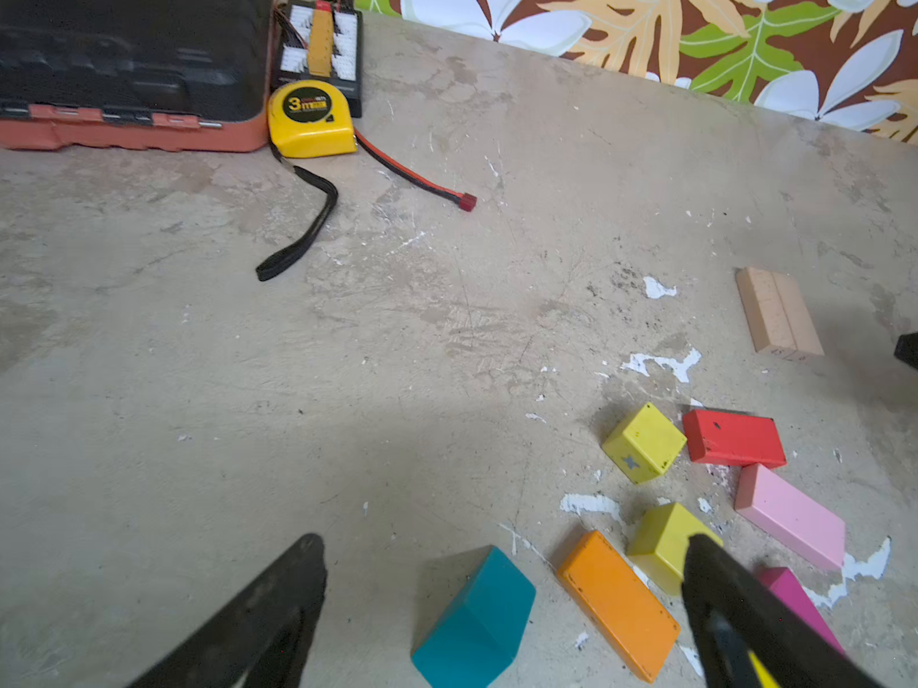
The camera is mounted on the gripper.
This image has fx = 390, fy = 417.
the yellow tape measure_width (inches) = 2.3
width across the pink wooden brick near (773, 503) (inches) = 1.3
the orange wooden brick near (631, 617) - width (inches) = 1.2
